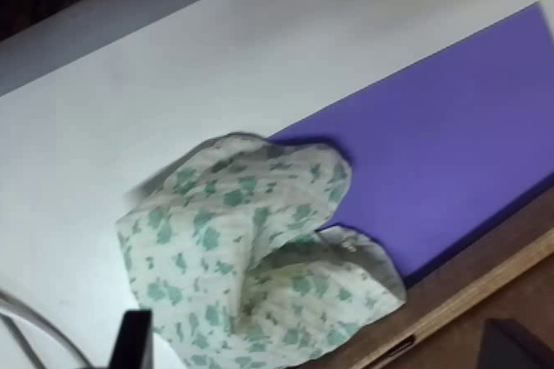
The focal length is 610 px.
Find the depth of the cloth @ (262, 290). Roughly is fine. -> The depth is 16 in.
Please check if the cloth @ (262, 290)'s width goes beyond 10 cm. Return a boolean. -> true
